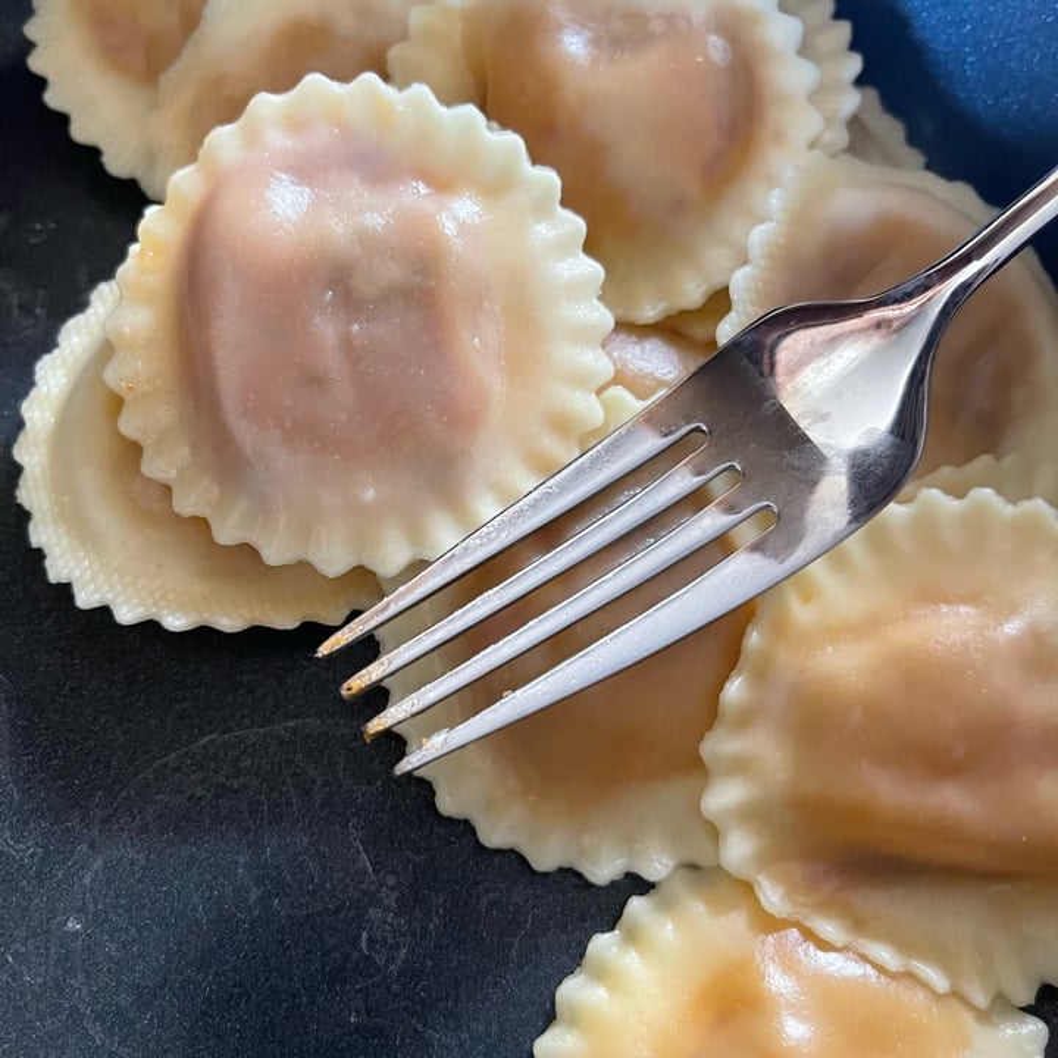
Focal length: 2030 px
Report the depth value at the fork tine at (579, 604). (Unit: inches) Answer in a sentence.
=> The z-distance from the camera to the fork tine at (579, 604) is 8.8 inches.
What's the camera's distance to the surface at (146, 761)? (Unit: inches) Answer in a sentence.
=> The range from the camera to the surface at (146, 761) is 9.8 inches.
Find the depth of the surface at (847, 379). (Unit: inches) Answer in a sentence.
=> The surface at (847, 379) lies at roughly 9.0 inches from the camera.
Depth of the surface at (227, 525) from the viewer? (Unit: inches) Answer in a sentence.
=> The surface at (227, 525) has a depth from the camera of 9.5 inches.
I'm wondering how far the fork tine at (579, 604) is from the surface at (227, 525). (Unit: inches) Answer in a sentence.
=> From the surface at (227, 525) to the fork tine at (579, 604) it is 1.8 inches.
need distance the surface at (847, 379) to the surface at (146, 761)
(Unit: inches) Answer in a sentence.
=> The vector from the surface at (847, 379) to the surface at (146, 761) has a length of 3.8 inches.
Where along the depth axis is the surface at (947, 604), counting from the camera? (Unit: inches) Answer in a sentence.
=> The z-distance from the camera to the surface at (947, 604) is 9.4 inches.
